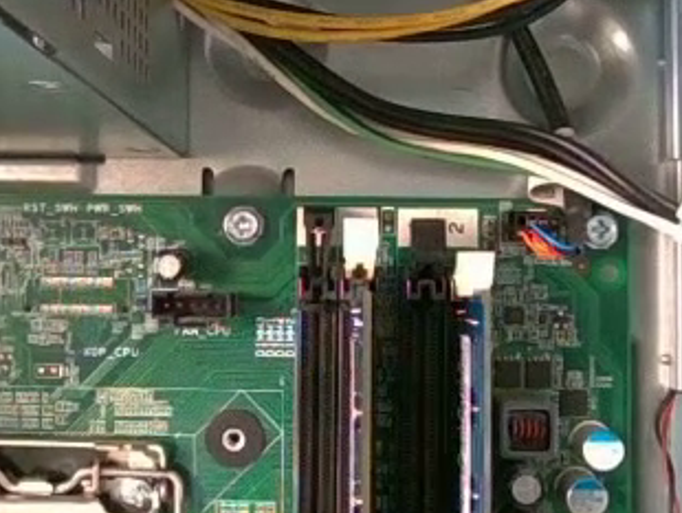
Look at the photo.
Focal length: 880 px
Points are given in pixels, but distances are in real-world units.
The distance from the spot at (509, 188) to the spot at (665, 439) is 2.4 inches.
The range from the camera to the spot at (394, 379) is 6.6 inches.
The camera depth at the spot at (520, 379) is 7.0 inches.
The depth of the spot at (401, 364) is 6.6 inches.
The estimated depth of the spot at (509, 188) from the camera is 7.1 inches.
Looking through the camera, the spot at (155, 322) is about 7.0 inches away.
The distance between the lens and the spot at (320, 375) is 6.2 inches.
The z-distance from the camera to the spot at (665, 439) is 7.3 inches.
